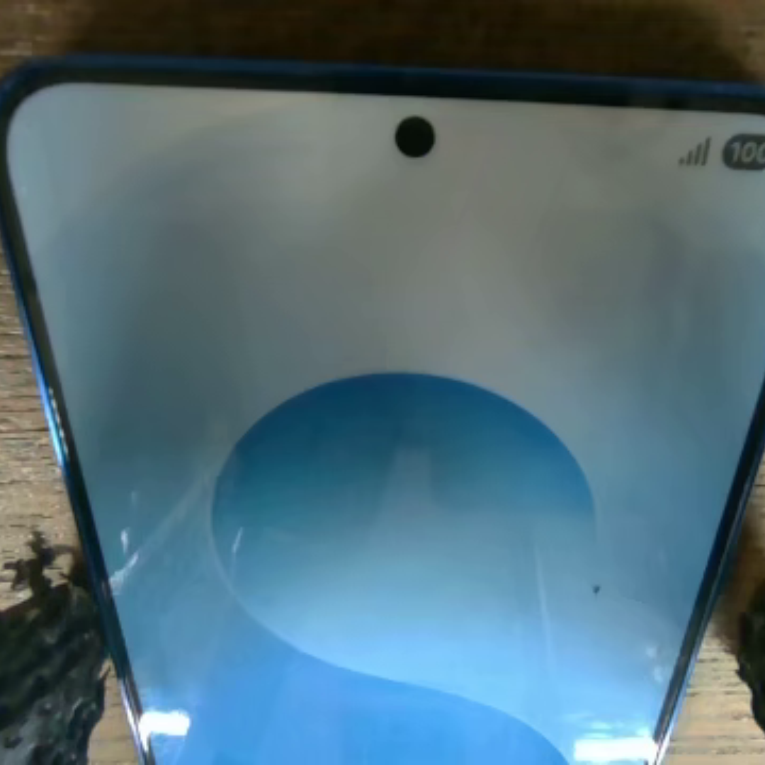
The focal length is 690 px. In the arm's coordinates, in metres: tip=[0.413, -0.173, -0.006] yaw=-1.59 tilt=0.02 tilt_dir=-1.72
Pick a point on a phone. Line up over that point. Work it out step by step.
Phone: at (419, 294)
Spot straight below the gripper: (434, 628)
Gap right in the picture ≈ -0.002 m
Gap up in the picture ≈ 0.051 m
Picture right, in the arm's axes = (cos(yaw), sin(yaw)) = (cos(-1.59), sin(-1.59)) = (-0.019, -1.000)
Picture up, in the arm's axes = (-sin(yaw), cos(yaw)) = (1.000, -0.019)
Move = gap right * picture right + gap up * picture up = -0.002 * (-0.019, -1.000) + 0.051 * (1.000, -0.019) = (0.051, 0.001) m
Target = tip + move = (0.413, -0.173) + (0.051, 0.001) = (0.464, -0.172) m
Length of the move = sqrt(0.051^2 + 0.001^2) = 0.051 m
Already lined up (within 0.02 m)? 0.051 >= 0.02, so no
